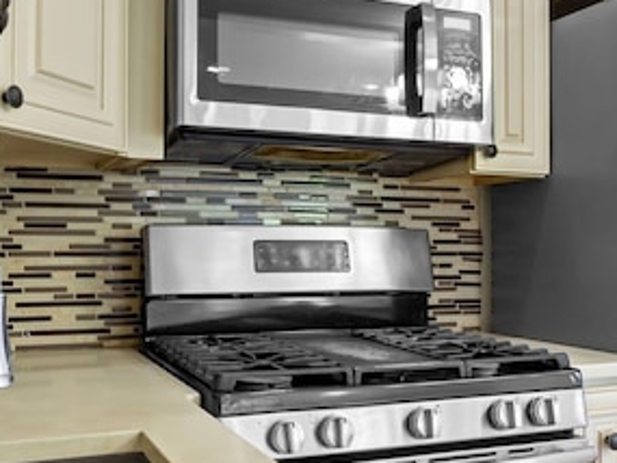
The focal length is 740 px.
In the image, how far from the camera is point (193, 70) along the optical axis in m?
1.58

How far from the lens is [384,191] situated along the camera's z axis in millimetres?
2156

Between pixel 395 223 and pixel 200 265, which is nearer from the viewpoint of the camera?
pixel 200 265

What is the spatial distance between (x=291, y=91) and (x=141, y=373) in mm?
693

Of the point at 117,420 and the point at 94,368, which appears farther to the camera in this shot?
the point at 94,368

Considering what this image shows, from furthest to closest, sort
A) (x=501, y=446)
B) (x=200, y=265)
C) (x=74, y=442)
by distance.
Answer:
(x=200, y=265)
(x=501, y=446)
(x=74, y=442)

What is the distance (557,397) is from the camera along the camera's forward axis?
1.50m

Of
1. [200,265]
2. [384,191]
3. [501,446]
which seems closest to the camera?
[501,446]

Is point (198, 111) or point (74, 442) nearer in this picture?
point (74, 442)

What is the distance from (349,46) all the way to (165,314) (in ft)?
2.50

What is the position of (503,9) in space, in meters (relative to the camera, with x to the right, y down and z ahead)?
(0.50, -0.57, 1.96)

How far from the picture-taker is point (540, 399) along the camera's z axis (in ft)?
4.84

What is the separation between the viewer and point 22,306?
5.70 ft

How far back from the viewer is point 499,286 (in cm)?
221

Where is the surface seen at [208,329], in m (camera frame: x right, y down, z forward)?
(-0.24, 0.24, 1.81)

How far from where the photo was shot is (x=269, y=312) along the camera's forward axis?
1.87m

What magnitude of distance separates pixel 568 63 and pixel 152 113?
1.09 m

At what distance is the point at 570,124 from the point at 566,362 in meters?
0.70

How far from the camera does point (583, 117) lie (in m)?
1.92

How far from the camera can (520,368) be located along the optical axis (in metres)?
1.50

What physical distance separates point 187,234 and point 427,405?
0.74 m

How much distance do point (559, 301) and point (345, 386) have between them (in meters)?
0.86

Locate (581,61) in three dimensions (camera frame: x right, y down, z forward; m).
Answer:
(0.69, -0.43, 1.93)
